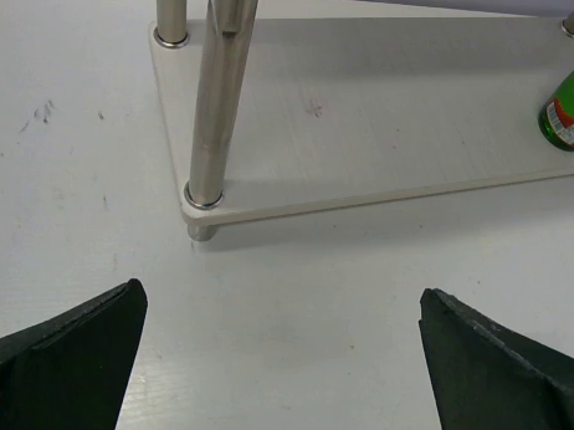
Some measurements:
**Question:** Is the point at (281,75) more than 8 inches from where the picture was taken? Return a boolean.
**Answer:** true

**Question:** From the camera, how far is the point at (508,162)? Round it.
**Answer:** I'd estimate 0.46 meters.

